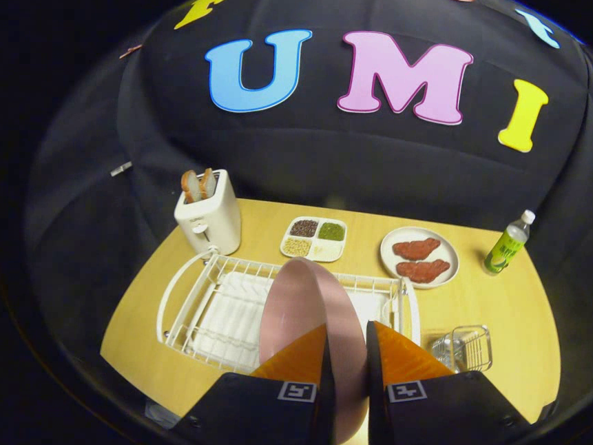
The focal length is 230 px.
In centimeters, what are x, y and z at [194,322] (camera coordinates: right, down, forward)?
(-22.5, 22.2, 38.9)

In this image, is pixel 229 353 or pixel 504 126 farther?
pixel 504 126

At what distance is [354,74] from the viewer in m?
0.444

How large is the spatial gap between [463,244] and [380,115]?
1.575ft

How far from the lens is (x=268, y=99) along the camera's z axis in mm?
543

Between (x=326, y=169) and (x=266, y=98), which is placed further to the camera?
(x=326, y=169)

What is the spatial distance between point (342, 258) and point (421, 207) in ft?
1.237

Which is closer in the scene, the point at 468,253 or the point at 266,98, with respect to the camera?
the point at 468,253

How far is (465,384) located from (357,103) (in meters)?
0.632

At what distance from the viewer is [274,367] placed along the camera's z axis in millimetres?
84

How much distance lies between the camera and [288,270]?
0.238m

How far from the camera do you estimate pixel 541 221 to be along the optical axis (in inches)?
20.63

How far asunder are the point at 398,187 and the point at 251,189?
0.490 metres

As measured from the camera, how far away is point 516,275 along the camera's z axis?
1.210 ft

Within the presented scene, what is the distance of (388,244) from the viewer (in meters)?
0.528

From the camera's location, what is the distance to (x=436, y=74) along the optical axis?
374 millimetres

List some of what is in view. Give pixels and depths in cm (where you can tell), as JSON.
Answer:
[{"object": "basket", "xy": [470, 348], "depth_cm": 24.9}, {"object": "pink plate", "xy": [309, 306]}, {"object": "dish rack", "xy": [184, 306], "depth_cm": 35.2}]

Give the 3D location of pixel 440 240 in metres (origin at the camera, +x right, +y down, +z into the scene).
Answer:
(0.374, 0.051, 0.504)
